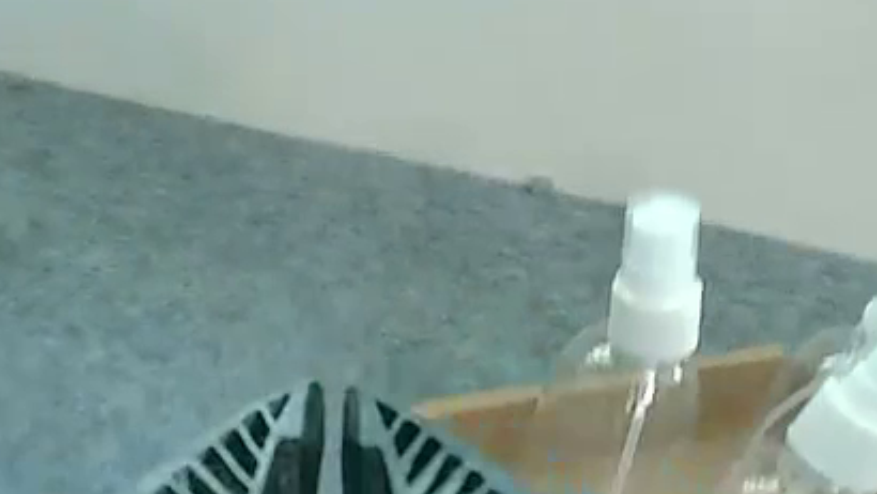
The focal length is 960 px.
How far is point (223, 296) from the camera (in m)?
0.387
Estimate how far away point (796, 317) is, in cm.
41.7
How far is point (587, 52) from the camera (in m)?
0.424
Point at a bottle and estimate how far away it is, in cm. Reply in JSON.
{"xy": [644, 341], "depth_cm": 24.3}
